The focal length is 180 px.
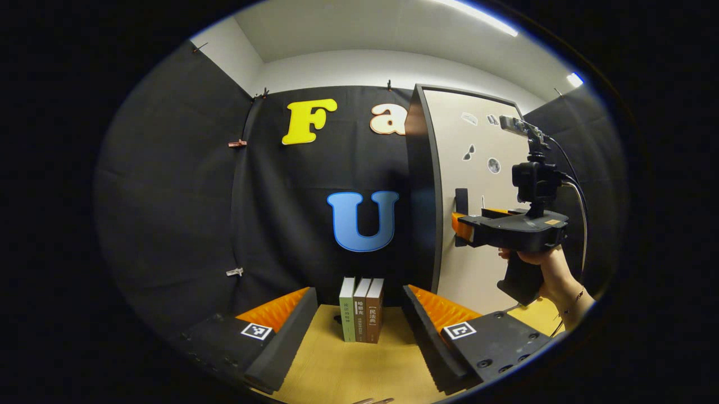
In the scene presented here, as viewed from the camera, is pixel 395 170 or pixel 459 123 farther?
pixel 395 170

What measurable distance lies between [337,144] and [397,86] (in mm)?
638

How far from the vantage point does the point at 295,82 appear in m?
0.842

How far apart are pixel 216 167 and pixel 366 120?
763 millimetres

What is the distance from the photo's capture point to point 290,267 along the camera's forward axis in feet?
2.618

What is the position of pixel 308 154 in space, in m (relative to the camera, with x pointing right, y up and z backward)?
(-0.240, 0.275, -0.809)

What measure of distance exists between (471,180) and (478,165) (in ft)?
0.181

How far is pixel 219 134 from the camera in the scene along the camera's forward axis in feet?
1.757

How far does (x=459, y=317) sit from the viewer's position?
79 millimetres

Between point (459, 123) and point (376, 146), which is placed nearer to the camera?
point (459, 123)

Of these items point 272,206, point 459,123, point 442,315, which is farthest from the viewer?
point 272,206

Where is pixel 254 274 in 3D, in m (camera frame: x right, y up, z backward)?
(-0.513, -0.396, -0.723)

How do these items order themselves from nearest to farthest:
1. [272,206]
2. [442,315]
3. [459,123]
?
[442,315] < [459,123] < [272,206]

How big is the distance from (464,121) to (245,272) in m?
1.105

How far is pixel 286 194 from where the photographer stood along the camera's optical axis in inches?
31.39

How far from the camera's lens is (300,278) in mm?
803

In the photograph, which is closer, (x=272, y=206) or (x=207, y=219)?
(x=207, y=219)

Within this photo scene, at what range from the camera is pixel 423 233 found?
20.74 inches

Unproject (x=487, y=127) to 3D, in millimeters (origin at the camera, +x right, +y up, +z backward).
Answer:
(370, 251, -368)

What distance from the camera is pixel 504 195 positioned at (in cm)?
36.4

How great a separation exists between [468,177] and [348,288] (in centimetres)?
50.2

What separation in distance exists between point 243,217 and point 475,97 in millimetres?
1068

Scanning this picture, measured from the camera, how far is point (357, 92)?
33.36 inches
